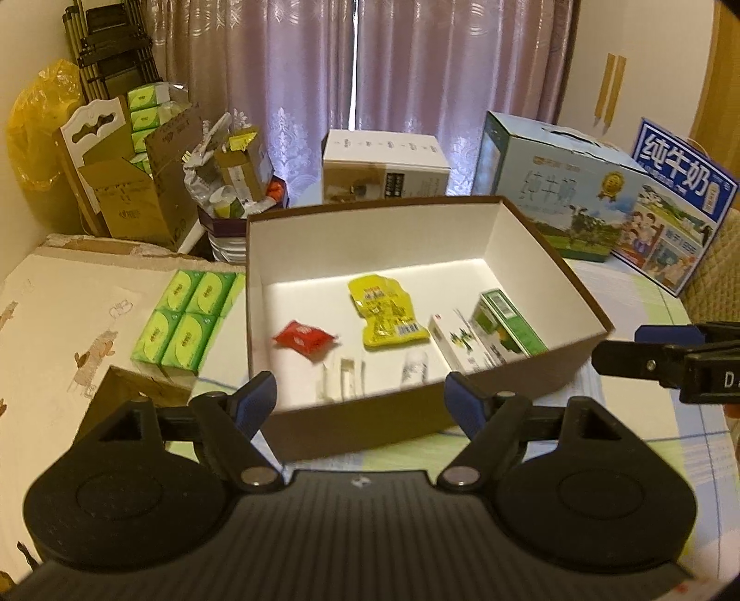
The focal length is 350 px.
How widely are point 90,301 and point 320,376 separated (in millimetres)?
851

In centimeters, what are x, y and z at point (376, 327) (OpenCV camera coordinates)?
(1.8, 4.0, 40.4)

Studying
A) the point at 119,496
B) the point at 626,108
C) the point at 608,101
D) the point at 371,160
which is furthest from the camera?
the point at 608,101

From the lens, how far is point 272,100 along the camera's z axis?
1.328 metres

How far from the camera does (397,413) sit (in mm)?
256

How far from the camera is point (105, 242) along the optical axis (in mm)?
934

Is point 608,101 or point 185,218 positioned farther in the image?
point 185,218

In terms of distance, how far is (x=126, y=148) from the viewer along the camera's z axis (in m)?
0.958

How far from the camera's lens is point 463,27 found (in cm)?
99.4

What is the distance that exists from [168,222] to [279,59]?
845mm

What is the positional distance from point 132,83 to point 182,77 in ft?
0.845

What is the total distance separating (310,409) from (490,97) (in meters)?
1.379

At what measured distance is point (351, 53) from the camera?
3.641ft

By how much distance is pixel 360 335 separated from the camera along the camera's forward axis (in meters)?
0.410

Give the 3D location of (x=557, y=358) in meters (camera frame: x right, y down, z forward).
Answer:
(0.179, 0.059, 0.274)

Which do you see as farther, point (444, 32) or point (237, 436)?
point (444, 32)

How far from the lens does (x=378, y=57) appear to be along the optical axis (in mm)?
1132

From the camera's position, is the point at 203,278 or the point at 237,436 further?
the point at 203,278

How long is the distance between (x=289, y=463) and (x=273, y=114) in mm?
1490

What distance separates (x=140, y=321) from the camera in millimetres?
739

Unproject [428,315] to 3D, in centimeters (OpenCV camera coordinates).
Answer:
(8.6, 2.8, 43.7)

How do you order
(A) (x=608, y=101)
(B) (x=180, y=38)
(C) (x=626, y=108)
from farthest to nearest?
(B) (x=180, y=38) → (A) (x=608, y=101) → (C) (x=626, y=108)

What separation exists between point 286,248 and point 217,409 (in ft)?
1.135
